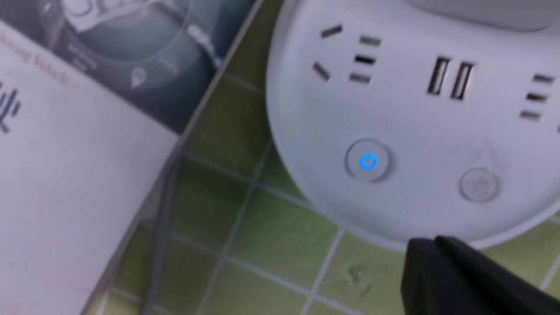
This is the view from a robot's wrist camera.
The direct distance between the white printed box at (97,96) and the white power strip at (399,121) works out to one hundred ten millimetres.
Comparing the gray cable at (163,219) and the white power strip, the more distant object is the gray cable.
